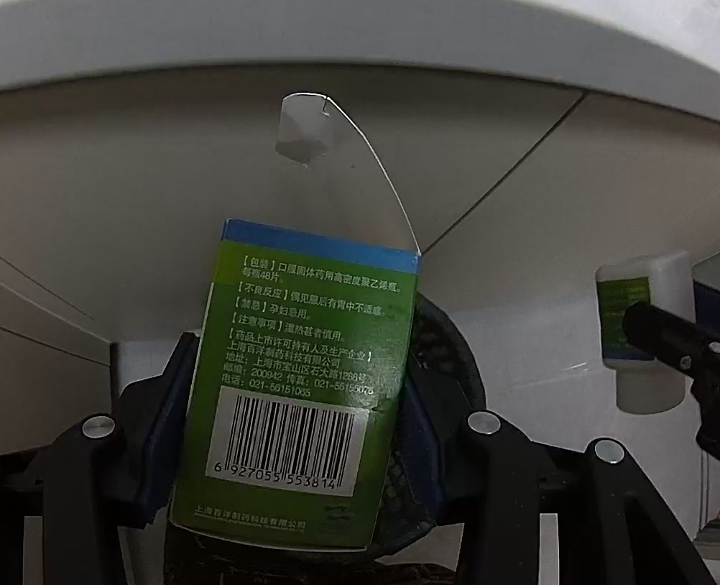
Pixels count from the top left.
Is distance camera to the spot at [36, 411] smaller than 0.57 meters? yes
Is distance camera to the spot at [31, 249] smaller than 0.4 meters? yes
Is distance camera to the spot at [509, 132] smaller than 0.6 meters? yes
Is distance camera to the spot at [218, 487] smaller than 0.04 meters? no
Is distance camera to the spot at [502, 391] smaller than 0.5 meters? no
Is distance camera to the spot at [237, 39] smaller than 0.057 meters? no
